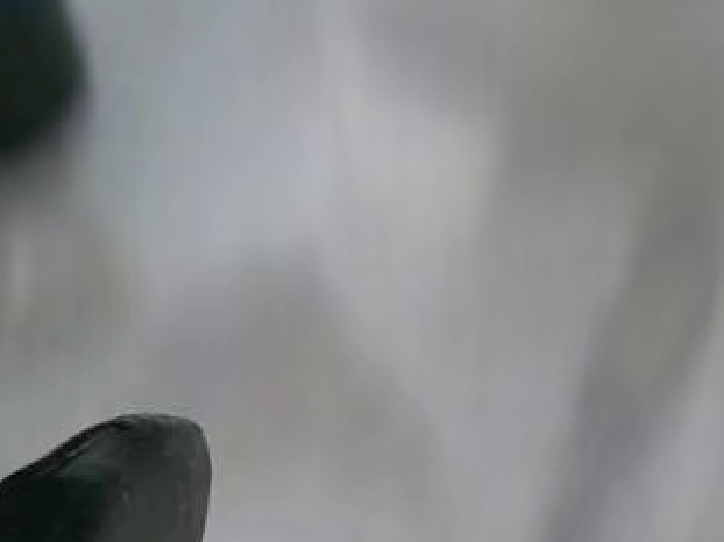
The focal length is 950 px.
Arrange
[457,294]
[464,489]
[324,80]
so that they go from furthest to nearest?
[324,80] → [457,294] → [464,489]

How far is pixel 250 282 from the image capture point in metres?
0.831

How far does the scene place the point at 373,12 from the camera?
0.942 meters

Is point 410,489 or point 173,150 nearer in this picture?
point 410,489

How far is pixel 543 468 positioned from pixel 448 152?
31.2 centimetres

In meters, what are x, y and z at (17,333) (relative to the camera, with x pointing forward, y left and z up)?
(0.844, 0.299, -0.056)

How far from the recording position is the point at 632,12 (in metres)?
0.927

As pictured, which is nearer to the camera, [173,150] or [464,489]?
[464,489]

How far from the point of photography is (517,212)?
0.830 meters

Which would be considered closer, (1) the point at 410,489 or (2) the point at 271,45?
(1) the point at 410,489

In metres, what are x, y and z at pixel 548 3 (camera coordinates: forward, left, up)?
(0.936, -0.182, 0.259)

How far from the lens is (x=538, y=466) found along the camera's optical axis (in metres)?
0.697

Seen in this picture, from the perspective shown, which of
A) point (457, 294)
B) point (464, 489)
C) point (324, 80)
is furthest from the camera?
point (324, 80)

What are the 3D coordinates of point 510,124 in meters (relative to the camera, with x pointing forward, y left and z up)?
(0.873, -0.137, 0.134)

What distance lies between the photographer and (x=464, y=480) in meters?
0.697

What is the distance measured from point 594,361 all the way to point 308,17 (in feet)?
1.453

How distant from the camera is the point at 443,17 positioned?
935mm

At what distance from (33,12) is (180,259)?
0.227 m

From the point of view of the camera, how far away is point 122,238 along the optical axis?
2.852 ft

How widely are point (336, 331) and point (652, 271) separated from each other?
275mm

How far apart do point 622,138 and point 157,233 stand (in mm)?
429

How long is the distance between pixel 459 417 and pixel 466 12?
417mm

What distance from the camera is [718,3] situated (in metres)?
0.928
